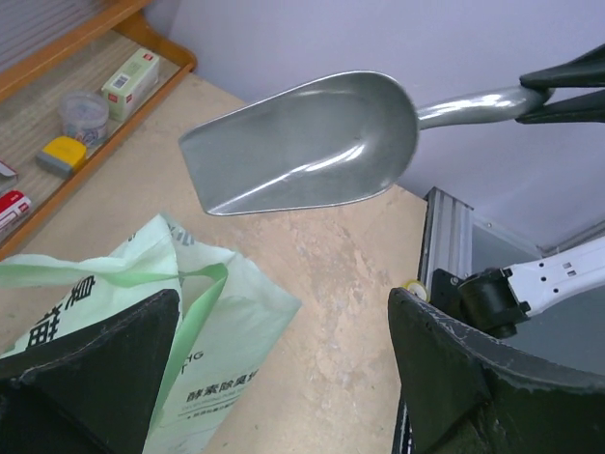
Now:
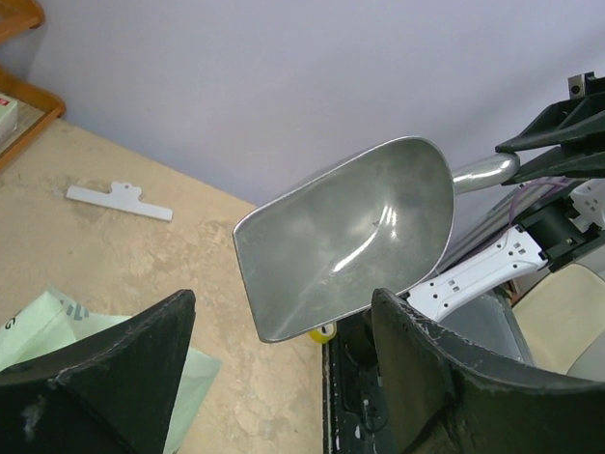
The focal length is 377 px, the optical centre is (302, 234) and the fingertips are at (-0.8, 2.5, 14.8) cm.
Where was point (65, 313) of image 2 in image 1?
[173, 236]
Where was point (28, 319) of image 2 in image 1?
[144, 235]
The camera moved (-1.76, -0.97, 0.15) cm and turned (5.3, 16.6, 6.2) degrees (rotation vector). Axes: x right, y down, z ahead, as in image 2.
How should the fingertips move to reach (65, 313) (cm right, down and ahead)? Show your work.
In image 1: (173, 236)
Lens distortion: small, but the parallax is too slight for a reliable depth
Depth by eye ≈ 21.1 cm
Right of the camera ≈ -13.5 cm
Down from the camera ≈ 4.5 cm
Offset = (right, down, depth) - fingertips = (-13.5, 4.5, 21.1) - (-0.8, 2.5, 14.8) = (-12.7, 2.0, 6.3) cm
Would closing now pinch that exact spot? no
